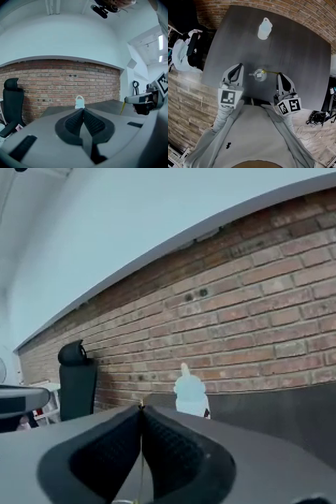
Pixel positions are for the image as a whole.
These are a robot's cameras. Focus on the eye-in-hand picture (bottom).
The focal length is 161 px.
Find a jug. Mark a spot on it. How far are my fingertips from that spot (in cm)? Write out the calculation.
Where the fingertips would meet: pixel (135, 402), depth ≈ 10.7 cm
Jug: pixel (191, 395), depth ≈ 37.4 cm
Forward = object depth − fingertip depth = 37.4 − 10.7 = 26.7 cm
Right of the fingertips ≈ 12.1 cm
Down from the fingertips ≈ 11.5 cm
Distance = √(forward² + right² + down²) = √(26.7² + 12.1² + 11.5²) = 31.5 cm
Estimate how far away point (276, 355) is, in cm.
49.8
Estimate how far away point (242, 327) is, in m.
0.575
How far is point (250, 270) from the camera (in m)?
0.537
